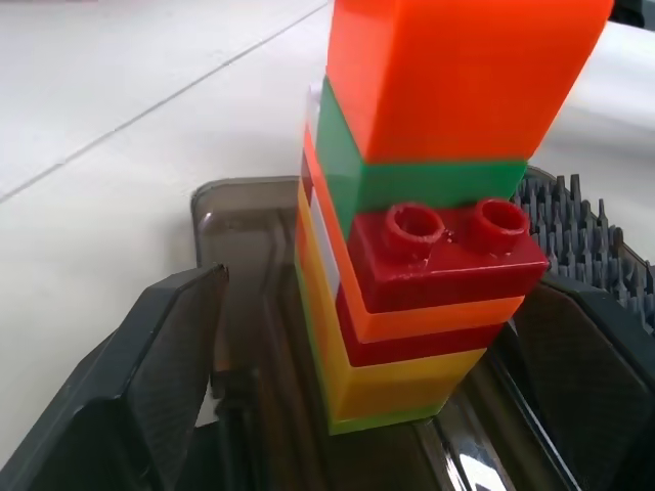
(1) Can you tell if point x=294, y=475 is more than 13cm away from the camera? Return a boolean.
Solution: false
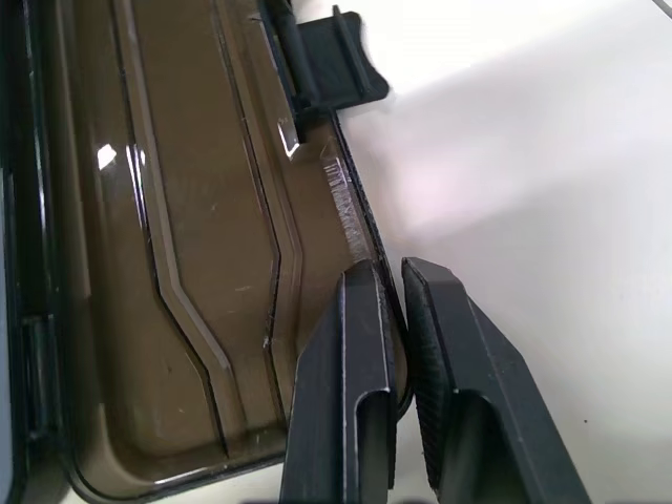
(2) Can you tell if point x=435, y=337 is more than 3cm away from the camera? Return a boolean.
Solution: true
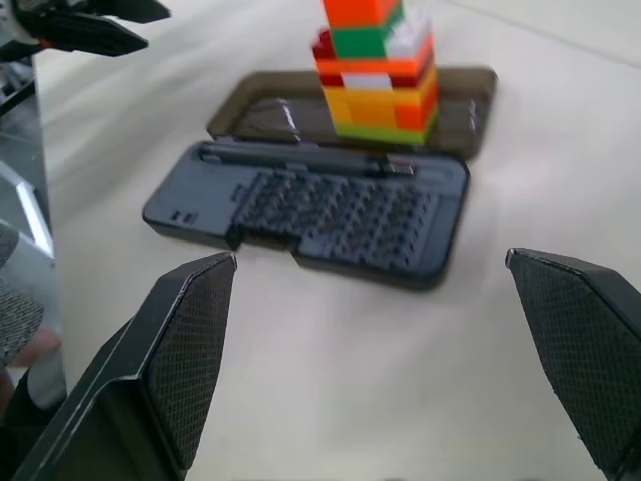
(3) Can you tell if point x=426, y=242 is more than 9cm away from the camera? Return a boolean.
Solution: true
